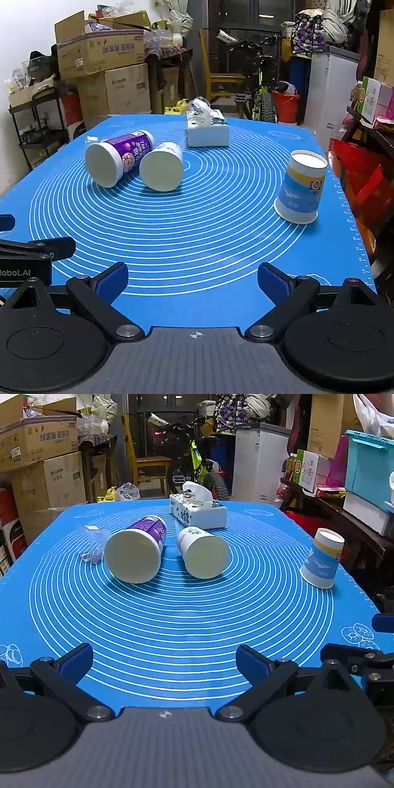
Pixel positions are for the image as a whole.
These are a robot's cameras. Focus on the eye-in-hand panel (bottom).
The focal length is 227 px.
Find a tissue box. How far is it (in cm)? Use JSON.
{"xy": [197, 511], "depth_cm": 44.3}
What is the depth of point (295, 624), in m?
0.258
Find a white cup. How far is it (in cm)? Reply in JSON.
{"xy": [204, 553], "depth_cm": 31.0}
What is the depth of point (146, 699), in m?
0.191
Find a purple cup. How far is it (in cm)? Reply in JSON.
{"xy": [135, 551], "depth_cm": 29.9}
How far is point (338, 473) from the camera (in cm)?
70.0
